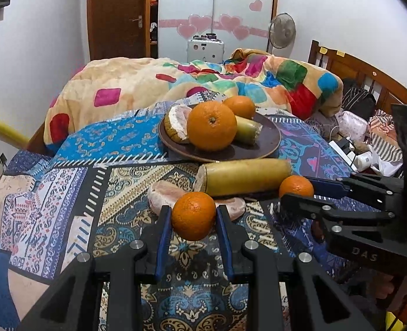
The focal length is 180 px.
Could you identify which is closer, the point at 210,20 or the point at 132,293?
the point at 132,293

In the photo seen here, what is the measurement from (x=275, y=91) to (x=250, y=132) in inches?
19.70

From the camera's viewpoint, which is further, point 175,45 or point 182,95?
point 175,45

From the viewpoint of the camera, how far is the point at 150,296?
10.8 cm

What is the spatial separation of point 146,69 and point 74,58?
1892 mm

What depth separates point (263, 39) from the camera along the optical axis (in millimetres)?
1762

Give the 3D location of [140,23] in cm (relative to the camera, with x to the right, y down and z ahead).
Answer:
(-82.4, -193.4, 176.2)

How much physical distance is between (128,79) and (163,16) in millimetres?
1563

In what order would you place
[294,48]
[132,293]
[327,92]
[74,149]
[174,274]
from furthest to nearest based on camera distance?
1. [294,48]
2. [327,92]
3. [74,149]
4. [174,274]
5. [132,293]

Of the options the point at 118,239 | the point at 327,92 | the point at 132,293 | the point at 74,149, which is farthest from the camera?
the point at 327,92

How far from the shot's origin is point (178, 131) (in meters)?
0.248

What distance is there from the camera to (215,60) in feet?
5.064

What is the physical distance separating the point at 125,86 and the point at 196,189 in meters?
0.521

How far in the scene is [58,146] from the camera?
480mm

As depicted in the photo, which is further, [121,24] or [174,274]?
[121,24]

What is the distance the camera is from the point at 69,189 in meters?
0.185

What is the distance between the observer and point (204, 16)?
1.500 meters

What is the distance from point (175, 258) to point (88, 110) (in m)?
0.556

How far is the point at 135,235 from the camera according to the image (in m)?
0.152

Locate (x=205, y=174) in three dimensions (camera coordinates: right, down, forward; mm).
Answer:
(2, 9, 173)

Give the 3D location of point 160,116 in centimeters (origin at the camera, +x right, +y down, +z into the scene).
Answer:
(-8.2, -9.5, 33.0)

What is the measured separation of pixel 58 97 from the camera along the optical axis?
492mm

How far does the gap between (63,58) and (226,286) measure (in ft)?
7.701
